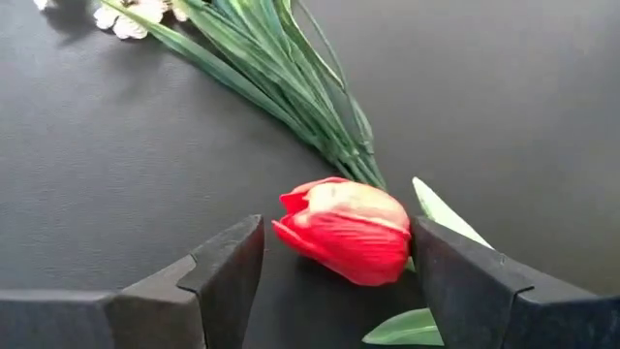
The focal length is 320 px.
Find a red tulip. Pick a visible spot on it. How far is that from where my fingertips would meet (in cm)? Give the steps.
Where the fingertips would meet: at (341, 232), depth: about 11.0 cm
Red tulip: at (343, 224), depth: about 10.0 cm
Ahead = object depth - fingertip depth = 10.0 - 11.0 = -1.0 cm
Right of the fingertips: about 0.0 cm
Down from the fingertips: about -0.4 cm
Distance = sqrt(ahead^2 + right^2 + down^2) = sqrt((-1.0)^2 + 0.0^2 + (-0.4)^2) = 1.1 cm
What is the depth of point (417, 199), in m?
0.138
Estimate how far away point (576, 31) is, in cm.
19.7
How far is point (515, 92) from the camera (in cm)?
17.1
